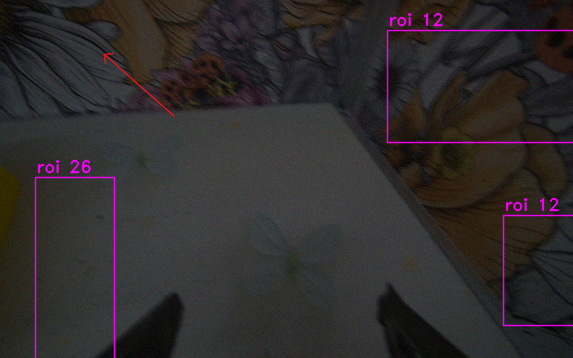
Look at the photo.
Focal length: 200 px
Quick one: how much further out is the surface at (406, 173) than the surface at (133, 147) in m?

Around 0.062 m deeper.

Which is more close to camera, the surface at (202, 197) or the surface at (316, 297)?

The surface at (316, 297) is the nearer one.

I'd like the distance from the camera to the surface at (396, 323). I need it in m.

About 0.079 m from the camera.

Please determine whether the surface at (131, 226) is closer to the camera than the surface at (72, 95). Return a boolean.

True

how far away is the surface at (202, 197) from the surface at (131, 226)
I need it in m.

Just about 0.076 m.

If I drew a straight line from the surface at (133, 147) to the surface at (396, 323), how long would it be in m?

About 0.350 m apart.

